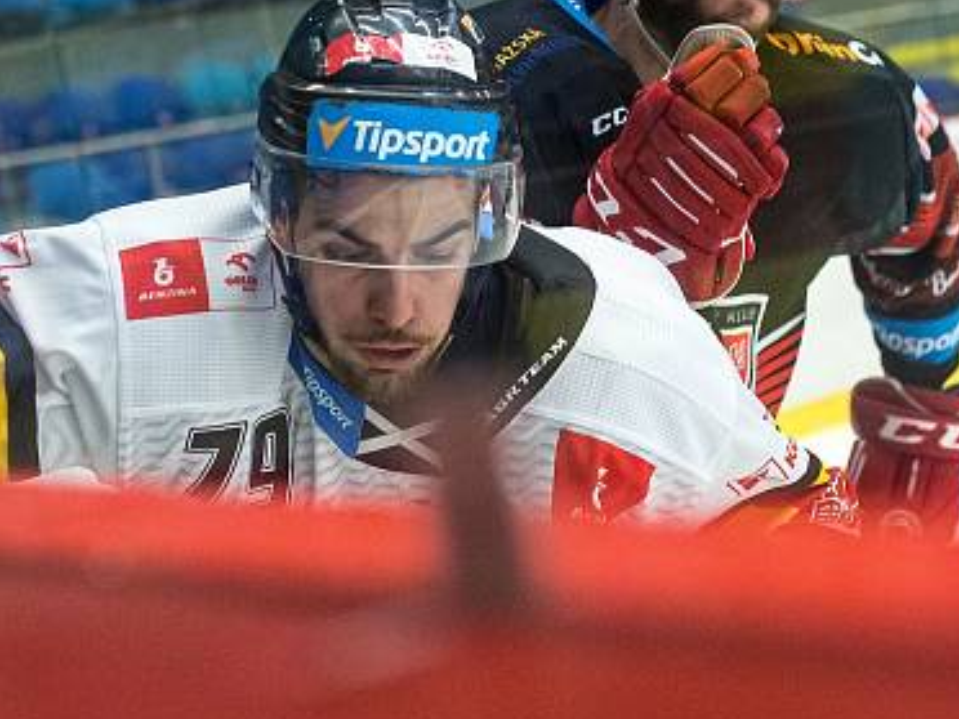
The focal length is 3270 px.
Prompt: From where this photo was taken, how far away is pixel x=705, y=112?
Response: 3.54 m from the camera.

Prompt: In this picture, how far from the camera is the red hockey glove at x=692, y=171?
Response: The red hockey glove at x=692, y=171 sits about 3.54 m away.

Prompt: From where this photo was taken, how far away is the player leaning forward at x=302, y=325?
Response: The player leaning forward at x=302, y=325 sits about 3.19 m away.

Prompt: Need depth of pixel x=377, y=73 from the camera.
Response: About 3.13 m.

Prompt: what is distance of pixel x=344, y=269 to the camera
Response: Somewhere near 3.13 m.

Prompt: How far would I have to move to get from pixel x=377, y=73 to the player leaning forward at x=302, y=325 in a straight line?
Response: Around 0.26 m, point to point.

